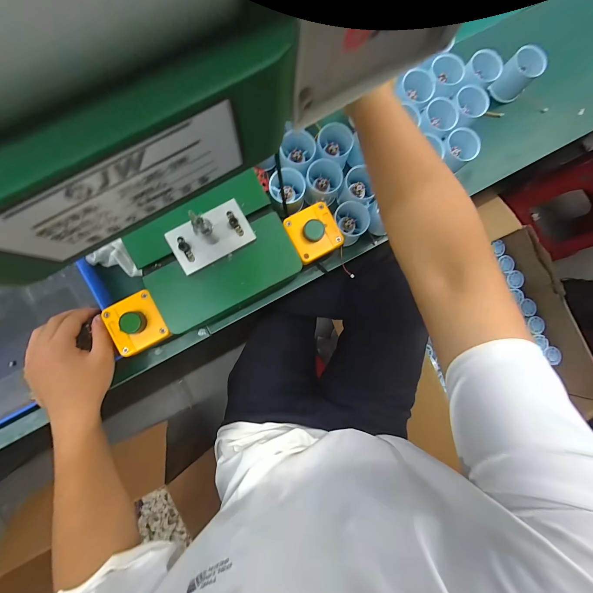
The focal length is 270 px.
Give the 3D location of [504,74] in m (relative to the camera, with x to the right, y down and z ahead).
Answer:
(0.348, -0.370, 0.446)

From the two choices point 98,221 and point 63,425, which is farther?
point 63,425

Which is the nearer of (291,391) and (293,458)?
(293,458)

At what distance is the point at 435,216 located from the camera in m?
0.267

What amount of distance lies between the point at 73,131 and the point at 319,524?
0.352m

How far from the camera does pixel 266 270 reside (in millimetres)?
348

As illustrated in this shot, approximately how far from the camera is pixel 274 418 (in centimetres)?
55.5

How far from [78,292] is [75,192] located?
414 millimetres

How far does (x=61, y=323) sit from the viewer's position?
0.331m

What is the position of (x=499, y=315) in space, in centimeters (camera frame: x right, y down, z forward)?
(17.9, 1.7, 23.5)

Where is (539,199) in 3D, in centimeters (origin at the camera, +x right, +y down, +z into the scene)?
(105.1, -41.8, 115.2)

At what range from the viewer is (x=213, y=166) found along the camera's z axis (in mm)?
96

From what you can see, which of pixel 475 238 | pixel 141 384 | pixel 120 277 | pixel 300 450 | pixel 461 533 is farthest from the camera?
pixel 141 384

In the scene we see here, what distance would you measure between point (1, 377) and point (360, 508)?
19.95 inches

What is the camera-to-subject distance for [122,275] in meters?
0.399

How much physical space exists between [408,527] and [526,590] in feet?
0.303

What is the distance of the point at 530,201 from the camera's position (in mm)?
1178

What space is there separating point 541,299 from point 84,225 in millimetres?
1132

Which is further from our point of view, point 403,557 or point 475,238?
point 475,238

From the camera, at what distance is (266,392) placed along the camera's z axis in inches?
22.86

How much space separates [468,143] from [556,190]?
42.44 inches

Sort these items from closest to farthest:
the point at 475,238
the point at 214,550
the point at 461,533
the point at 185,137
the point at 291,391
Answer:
the point at 185,137 < the point at 461,533 < the point at 475,238 < the point at 214,550 < the point at 291,391

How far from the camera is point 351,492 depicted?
30.1 centimetres
